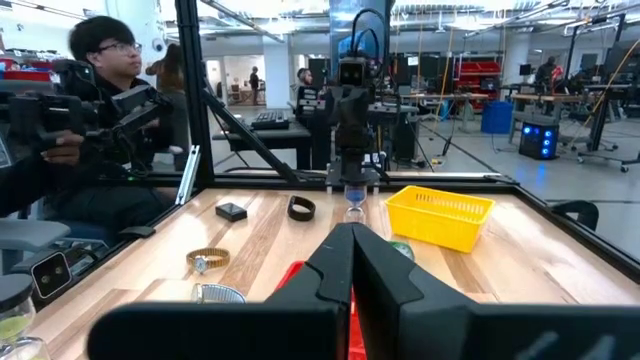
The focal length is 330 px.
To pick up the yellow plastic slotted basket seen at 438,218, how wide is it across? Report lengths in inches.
6
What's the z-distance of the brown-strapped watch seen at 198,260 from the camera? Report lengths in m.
0.44
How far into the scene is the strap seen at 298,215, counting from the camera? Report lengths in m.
0.61
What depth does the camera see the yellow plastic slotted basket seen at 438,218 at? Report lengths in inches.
19
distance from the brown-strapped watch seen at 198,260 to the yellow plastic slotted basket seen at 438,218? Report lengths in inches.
14
